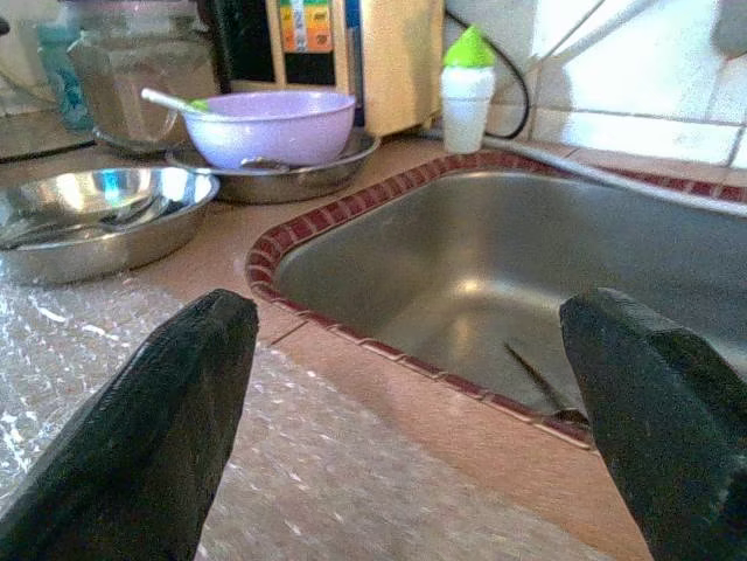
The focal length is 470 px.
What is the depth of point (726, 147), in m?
0.420
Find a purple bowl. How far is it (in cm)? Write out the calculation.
Position in the image: (297, 127)
Edges: (189, 133), (351, 124)
Span in the image = √((351 − 189)² + (133 − 124)²) = 162 px
Physical span ≈ 12.6 cm
Depth = focal length × physical span / span in the image = 470 × 12.6 / 162 = 36.6 cm
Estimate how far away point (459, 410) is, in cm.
16.4
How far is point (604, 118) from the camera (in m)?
0.470
